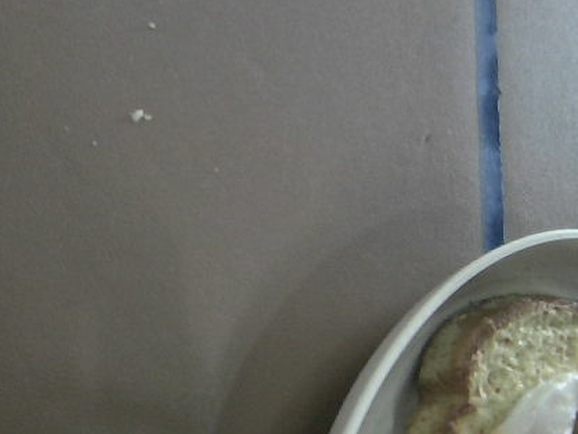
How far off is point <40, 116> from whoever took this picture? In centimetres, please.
Approximately 15.1 centimetres.

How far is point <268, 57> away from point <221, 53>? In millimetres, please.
Approximately 15 millimetres.

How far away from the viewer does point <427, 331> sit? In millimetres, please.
Approximately 186 millimetres.

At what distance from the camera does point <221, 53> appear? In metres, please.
Approximately 0.176 metres.

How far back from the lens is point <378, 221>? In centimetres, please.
Approximately 20.0 centimetres.

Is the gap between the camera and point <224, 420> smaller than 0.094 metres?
No.

